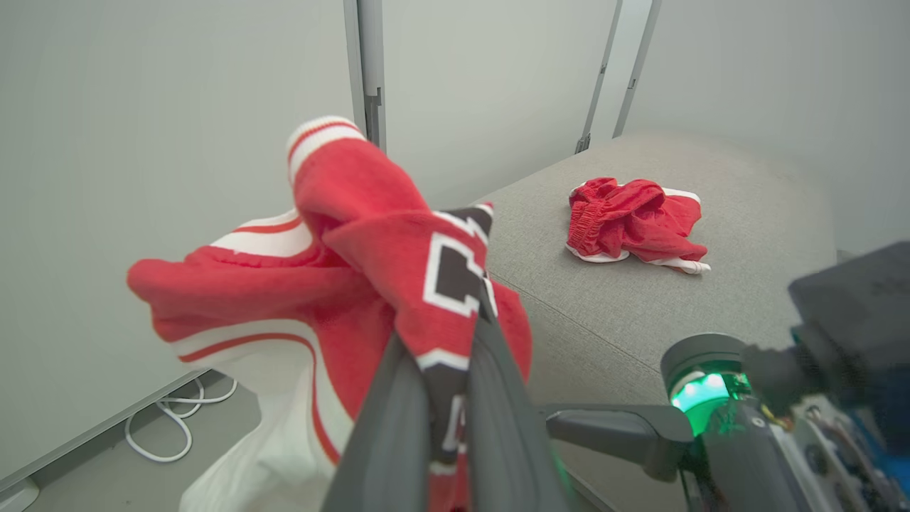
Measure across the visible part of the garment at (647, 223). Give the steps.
True size ≈ 16.0 cm
Edges: (570, 215), (691, 229)
Size in the image = sqrt((691 - 570)^2 + (229 - 215)^2) = 122 px
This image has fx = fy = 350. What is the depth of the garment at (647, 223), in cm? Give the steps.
Depth = focal length * true size / size in the image = 350 * 16.0 / 122 = 45.9 cm
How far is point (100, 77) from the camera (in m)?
0.383
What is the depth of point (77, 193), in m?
0.409
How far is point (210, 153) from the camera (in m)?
0.507
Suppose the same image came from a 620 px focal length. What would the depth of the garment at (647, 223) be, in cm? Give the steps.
Depth = focal length * true size / size in the image = 620 * 16.0 / 122 = 81.3 cm
